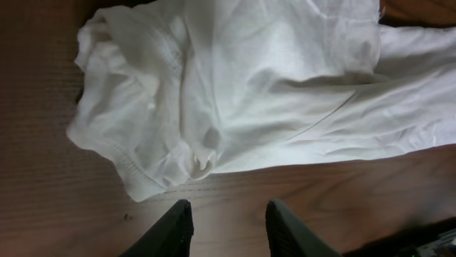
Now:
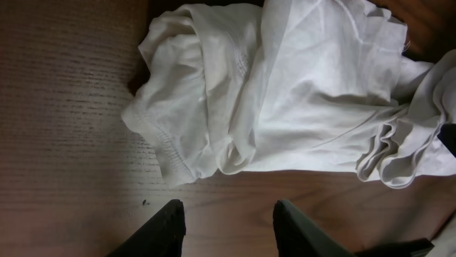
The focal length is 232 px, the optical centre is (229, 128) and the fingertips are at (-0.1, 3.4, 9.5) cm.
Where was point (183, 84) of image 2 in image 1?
[118, 94]
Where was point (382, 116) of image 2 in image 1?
[366, 95]
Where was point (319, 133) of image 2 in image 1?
[292, 124]
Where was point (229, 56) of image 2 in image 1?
[156, 57]
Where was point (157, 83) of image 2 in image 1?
[94, 96]
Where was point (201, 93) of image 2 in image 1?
[148, 100]
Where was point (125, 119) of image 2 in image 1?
[72, 138]
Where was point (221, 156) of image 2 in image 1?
[185, 162]
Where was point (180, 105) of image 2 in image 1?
[126, 115]
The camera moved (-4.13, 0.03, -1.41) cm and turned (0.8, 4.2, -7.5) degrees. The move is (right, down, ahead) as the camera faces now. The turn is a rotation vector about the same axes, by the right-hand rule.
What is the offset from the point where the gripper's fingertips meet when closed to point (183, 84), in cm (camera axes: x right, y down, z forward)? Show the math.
In image 1: (118, 94)
Lens distortion: small
With the camera's turn undone = (118, 94) rotated by (-0.8, -4.2, 7.5) degrees = (102, 80)
Disparity in x = 102 - 183 = -81 px
Pixels from centre = 102 - 229 = -127 px
Depth = (focal length · move right - pixels from centre · move ahead) / disparity = (232 · (-4.13) - (-127) · (-1.41)) / (-81) = (-958.16 - 179.07) / (-81) = -1137.23 / (-81) = 14.0 cm
Right of the camera = (x - centre x) · depth / focal length = (183 - 229) · 14.0 / 232 = -2.8 cm
Down from the camera = (y - centre y) · depth / focal length = (84 - 128) · 14.0 / 232 = -2.7 cm
Offset = (right, down, depth) - fingertips = (-2.8, -2.7, 14.0) - (-0.1, 3.4, 9.5) = (-2.7, -6.1, 4.5) cm
Between the fingers? no
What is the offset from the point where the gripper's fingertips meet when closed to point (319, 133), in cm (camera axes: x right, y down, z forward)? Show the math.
In image 1: (292, 124)
Lens distortion: small
With the camera's turn undone = (292, 124) rotated by (-0.8, -4.2, 7.5) degrees = (274, 134)
Disparity in x = 274 - 319 = -45 px
Pixels from centre = 274 - 229 = 45 px
Depth = (focal length · move right - pixels from centre · move ahead) / disparity = (232 · (-4.13) - 45 · (-1.41)) / (-45) = (-958.16 - (-63.45)) / (-45) = -894.71 / (-45) = 19.9 cm
Right of the camera = (x - centre x) · depth / focal length = (319 - 229) · 19.9 / 232 = 7.7 cm
Down from the camera = (y - centre y) · depth / focal length = (133 - 128) · 19.9 / 232 = 0.4 cm
Offset = (right, down, depth) - fingertips = (7.7, 0.4, 19.9) - (-0.1, 3.4, 9.5) = (7.8, -3.0, 10.4) cm
Between the fingers? no
